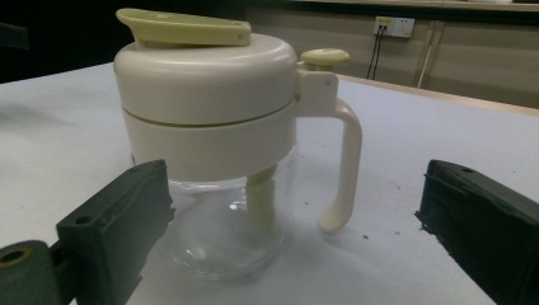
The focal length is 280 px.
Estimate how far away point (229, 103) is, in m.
0.100
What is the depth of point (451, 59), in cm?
124.4
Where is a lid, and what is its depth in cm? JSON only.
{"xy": [195, 79], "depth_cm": 9.4}
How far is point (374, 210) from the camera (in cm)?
19.7
